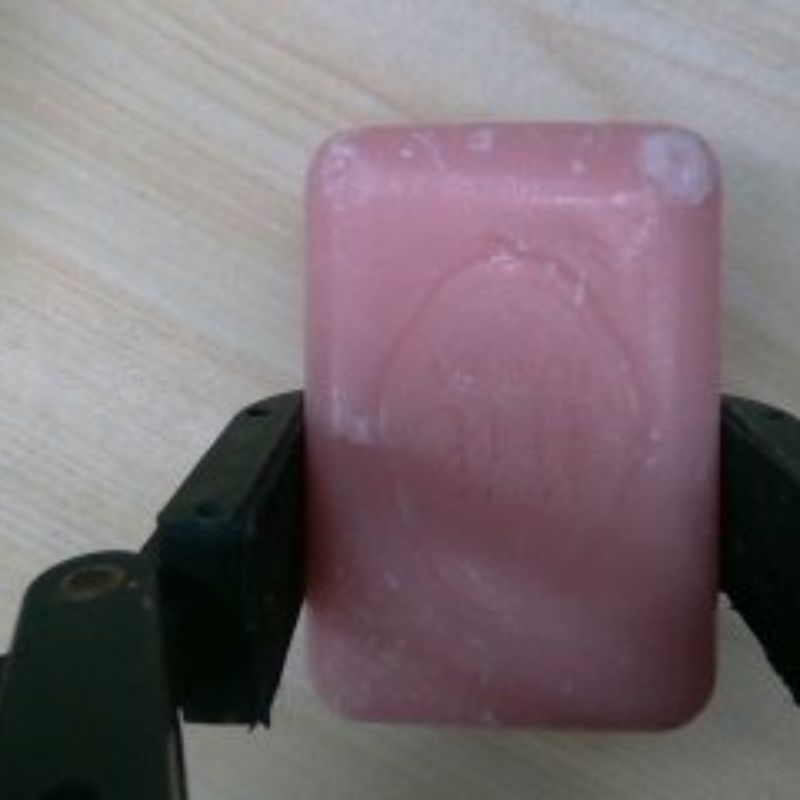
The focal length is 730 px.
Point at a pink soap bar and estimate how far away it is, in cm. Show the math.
Position in the image: (511, 391)
Edges: (513, 125), (513, 725)
Apparent span = 725 − 125 = 600 px
True span ≈ 6.8 cm
Distance from the camera = focal length × true span / apparent span = 730 × 6.8 / 600 = 8.3 cm
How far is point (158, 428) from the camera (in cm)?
13.0
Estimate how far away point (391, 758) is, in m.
0.132
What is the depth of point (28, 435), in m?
0.132
